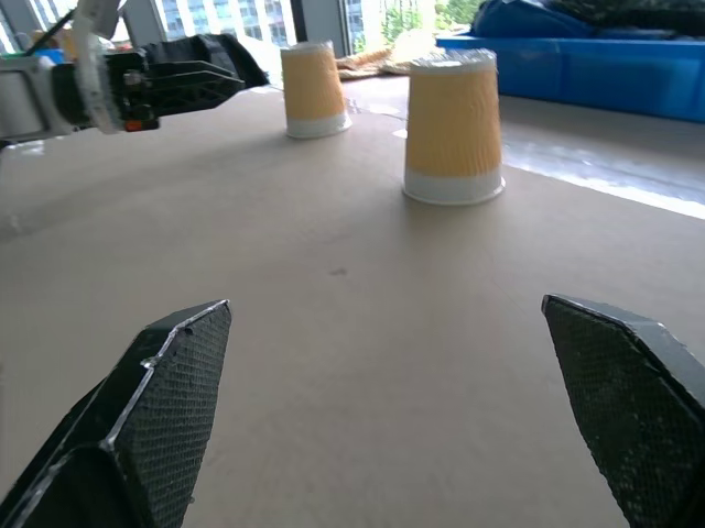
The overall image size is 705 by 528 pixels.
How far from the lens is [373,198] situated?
28.9 cm

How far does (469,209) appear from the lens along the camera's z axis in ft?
0.838

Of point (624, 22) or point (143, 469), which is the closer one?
point (143, 469)

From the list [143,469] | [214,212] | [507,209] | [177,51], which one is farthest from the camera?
[177,51]

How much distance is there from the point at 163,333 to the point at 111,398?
0.015 meters

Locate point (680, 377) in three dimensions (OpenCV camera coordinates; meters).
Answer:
(0.048, 0.017, 0.062)

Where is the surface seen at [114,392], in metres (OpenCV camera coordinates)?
(-0.034, 0.019, 0.062)

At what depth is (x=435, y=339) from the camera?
6.57 inches

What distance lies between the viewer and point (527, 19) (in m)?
0.455

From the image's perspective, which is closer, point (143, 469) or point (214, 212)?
point (143, 469)

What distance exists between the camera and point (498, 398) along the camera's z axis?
0.140m

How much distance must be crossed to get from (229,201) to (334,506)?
0.789 ft

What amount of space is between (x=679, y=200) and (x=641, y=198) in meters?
0.018

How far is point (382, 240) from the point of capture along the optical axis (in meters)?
0.240

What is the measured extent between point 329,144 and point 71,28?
214mm

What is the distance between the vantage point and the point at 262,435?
5.60 inches

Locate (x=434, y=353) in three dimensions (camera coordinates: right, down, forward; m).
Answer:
(0.033, 0.033, 0.161)

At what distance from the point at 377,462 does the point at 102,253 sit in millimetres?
222

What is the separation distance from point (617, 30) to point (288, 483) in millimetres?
487

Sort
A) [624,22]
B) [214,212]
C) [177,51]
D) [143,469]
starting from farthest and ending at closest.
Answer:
[177,51] > [624,22] > [214,212] > [143,469]

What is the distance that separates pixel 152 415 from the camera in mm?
65

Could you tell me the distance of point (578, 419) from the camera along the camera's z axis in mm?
86

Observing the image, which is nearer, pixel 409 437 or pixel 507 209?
pixel 409 437
